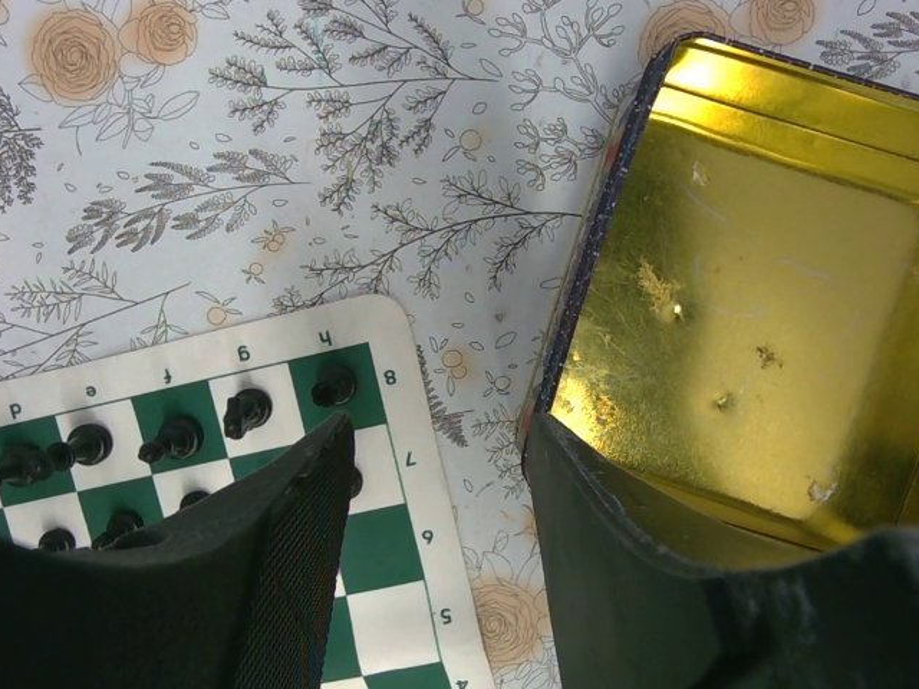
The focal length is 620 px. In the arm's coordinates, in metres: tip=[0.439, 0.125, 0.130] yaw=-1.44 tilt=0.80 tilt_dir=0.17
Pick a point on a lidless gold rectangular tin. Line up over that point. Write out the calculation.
Lidless gold rectangular tin: pixel (807, 286)
Spot straight below the gripper: (457, 372)
Offset right in the image ~ 0.148 m
Offset up in the image ~ 0.036 m
Image right, in the arm's axes = (cos(yaw), sin(yaw)) = (cos(-1.44), sin(-1.44)) = (0.130, -0.991)
Image up, in the arm's axes = (-sin(yaw), cos(yaw)) = (0.991, 0.130)
Move = offset right * image right + offset up * image up = 0.148 * (0.130, -0.991) + 0.036 * (0.991, 0.130) = (0.055, -0.142) m
Target = tip + move = (0.439, 0.125) + (0.055, -0.142) = (0.494, -0.017) m
Distance to move = sqrt(0.055**2 + (-0.142)**2) = 0.152 m
Lined up already (within 0.02 m)? 0.152 >= 0.02, so no
